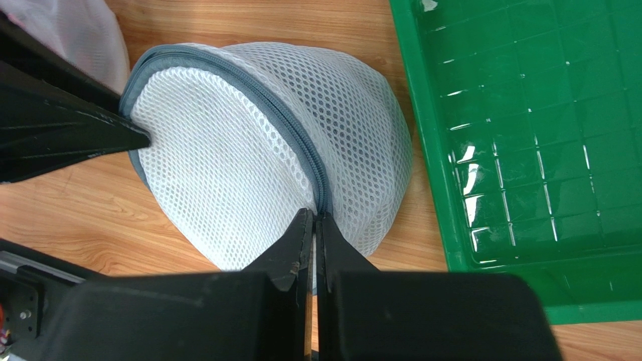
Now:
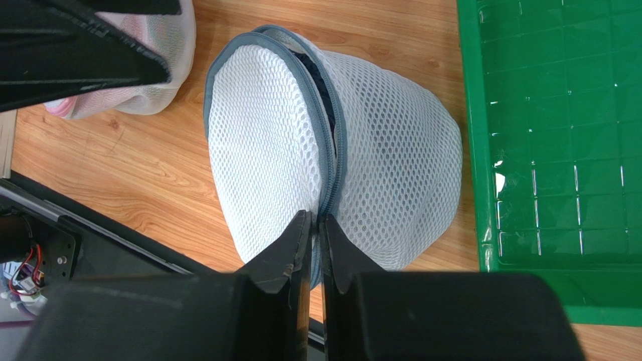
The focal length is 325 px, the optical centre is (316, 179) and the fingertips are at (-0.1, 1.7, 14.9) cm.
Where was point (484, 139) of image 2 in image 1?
[435, 135]
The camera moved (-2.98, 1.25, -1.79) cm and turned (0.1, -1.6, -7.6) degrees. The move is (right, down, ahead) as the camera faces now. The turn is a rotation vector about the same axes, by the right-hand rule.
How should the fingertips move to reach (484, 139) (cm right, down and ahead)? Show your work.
Match in image 1: (435, 135)
Lens distortion: small
Without the rotation = (435, 135) rotated by (-0.1, 1.6, 7.6) degrees = (450, 152)
Shift in x = 450 - 484 = -34 px
Pixels from centre = 450 - 316 = 134 px
Depth = (focal length × move right - pixels from centre × move ahead) / shift = (325 × (-2.98) - 134 × (-1.79)) / (-34) = (-968.5 - (-239.86)) / (-34) = -728.64 / (-34) = 21.4 cm
Right of the camera ≈ 11.2 cm
Down from the camera ≈ -2.7 cm
Offset = (right, down, depth) - fingertips = (11.2, -2.7, 21.4) - (-0.1, 1.7, 14.9) = (11.3, -4.4, 6.5) cm
Between the fingers? no
